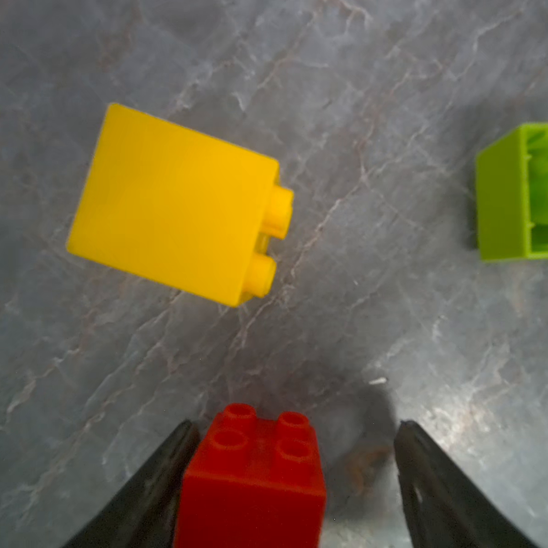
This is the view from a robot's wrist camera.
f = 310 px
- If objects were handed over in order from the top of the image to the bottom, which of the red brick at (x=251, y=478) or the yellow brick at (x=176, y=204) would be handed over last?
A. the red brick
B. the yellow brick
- A.
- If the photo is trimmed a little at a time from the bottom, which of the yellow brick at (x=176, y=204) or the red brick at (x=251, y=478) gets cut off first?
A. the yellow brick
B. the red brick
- B.
